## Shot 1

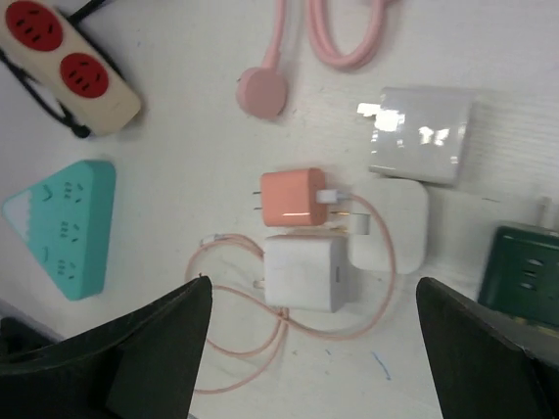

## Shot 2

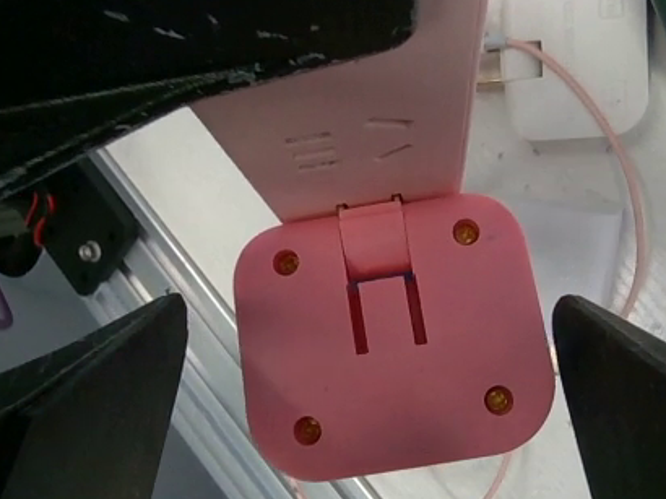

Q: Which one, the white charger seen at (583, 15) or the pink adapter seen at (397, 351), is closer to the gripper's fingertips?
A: The pink adapter.
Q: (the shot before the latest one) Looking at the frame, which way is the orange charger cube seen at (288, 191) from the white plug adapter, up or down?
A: Up.
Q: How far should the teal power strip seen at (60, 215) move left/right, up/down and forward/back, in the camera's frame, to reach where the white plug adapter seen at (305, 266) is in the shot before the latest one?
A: 25.5 cm to the right, then 4.4 cm down, then 11.1 cm back.
